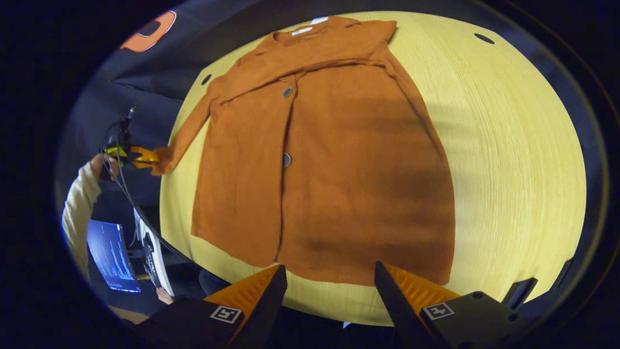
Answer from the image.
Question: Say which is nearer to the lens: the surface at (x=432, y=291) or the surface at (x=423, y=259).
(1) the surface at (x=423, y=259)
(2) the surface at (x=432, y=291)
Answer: 2

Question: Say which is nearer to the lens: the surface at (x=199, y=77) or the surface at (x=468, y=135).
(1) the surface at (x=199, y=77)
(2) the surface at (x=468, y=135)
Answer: 2

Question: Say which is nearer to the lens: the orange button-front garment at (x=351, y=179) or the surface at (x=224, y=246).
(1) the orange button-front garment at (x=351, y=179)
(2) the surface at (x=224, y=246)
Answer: 1

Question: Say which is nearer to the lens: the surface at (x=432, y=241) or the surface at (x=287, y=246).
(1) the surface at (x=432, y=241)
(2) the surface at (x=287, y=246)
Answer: 1

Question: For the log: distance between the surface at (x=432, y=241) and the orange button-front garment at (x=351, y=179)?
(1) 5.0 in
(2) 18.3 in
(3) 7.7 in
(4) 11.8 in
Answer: 1

